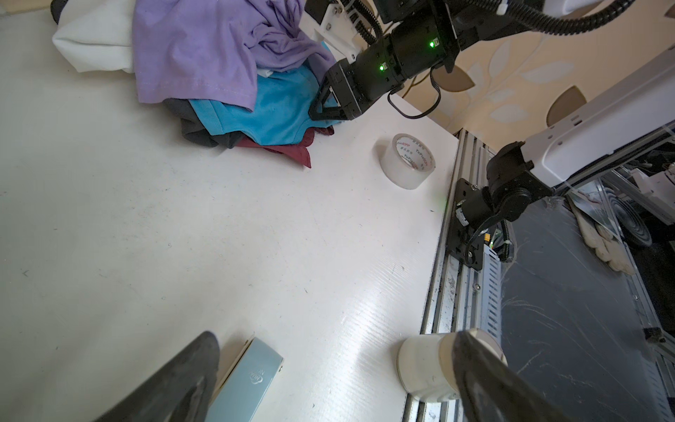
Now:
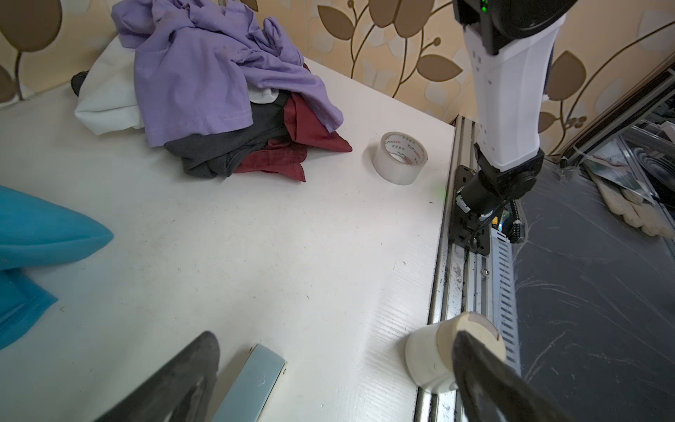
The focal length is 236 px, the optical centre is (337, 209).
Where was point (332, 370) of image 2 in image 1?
[326, 370]
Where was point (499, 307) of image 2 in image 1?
[486, 322]
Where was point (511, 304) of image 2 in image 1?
[497, 320]
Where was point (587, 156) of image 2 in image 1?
[572, 189]
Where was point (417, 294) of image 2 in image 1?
[412, 301]
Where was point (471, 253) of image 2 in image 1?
[465, 267]
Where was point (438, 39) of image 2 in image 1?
hidden
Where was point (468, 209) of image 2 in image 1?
[467, 223]
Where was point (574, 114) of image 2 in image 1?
hidden
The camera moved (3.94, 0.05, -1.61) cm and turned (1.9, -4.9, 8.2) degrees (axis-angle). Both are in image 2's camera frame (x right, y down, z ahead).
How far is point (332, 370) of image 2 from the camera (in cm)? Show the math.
Match in image 1: (326, 370)
Lens distortion: small, but non-square pixels can throw off triangulation
Estimated depth: about 27.0 cm
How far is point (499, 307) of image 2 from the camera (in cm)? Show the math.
Match in image 1: (486, 322)
Lens distortion: small, but non-square pixels can throw off triangulation
Estimated depth: about 35.7 cm
